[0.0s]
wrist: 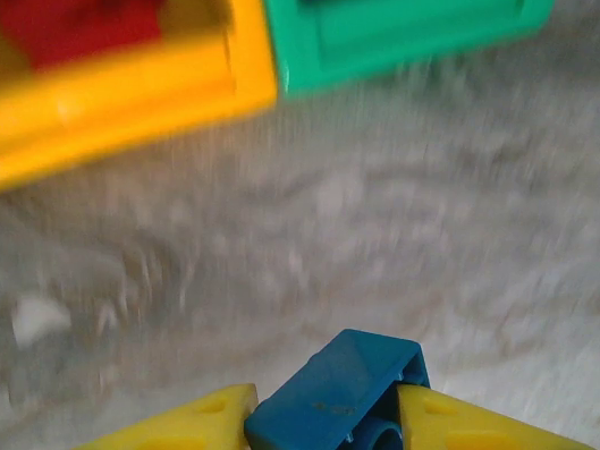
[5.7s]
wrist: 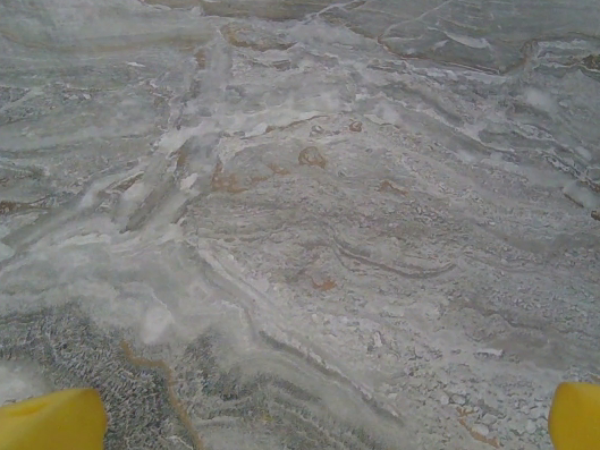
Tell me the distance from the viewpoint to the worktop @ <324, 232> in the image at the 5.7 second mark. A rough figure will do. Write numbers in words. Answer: One hundred ninety-six millimetres
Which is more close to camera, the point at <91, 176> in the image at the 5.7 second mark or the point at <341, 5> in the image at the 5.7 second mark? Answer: The point at <91, 176> in the image at the 5.7 second mark
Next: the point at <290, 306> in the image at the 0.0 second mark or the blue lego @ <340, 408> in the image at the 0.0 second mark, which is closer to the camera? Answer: The blue lego @ <340, 408> in the image at the 0.0 second mark
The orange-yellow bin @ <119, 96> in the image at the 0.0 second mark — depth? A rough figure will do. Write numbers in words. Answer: One hundred fifty-seven millimetres
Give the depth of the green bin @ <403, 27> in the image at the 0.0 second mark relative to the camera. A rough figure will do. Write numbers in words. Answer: One hundred seventy-three millimetres
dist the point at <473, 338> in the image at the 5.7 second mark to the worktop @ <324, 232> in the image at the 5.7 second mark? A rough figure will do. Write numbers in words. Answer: Seventy-four millimetres
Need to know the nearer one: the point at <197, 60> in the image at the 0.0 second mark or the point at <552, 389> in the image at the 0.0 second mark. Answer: The point at <197, 60> in the image at the 0.0 second mark
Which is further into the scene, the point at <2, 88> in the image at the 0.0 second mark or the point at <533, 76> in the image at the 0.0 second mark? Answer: The point at <533, 76> in the image at the 0.0 second mark
